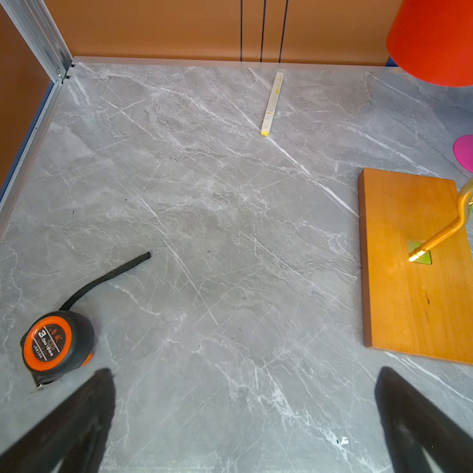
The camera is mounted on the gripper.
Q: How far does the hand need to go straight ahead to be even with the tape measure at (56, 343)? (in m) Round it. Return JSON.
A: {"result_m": 0.12}
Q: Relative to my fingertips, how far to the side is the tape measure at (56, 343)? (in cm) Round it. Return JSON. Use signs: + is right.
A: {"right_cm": -17}
